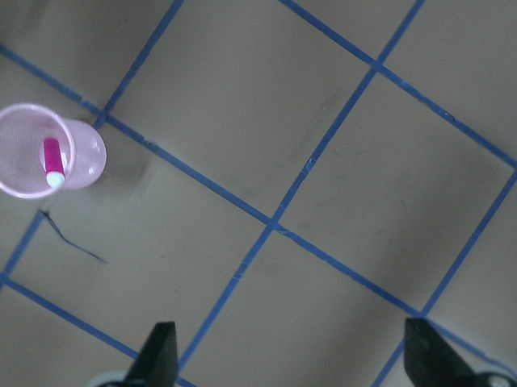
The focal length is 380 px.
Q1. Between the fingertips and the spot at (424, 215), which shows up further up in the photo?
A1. the spot at (424, 215)

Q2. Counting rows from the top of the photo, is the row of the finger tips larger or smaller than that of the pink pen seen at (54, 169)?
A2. larger

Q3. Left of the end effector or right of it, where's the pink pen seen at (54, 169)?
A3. left

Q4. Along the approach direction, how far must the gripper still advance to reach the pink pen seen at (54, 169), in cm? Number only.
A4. 20.3

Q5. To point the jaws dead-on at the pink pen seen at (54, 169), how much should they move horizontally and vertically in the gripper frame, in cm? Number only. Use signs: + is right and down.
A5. [-20.8, -5.8]

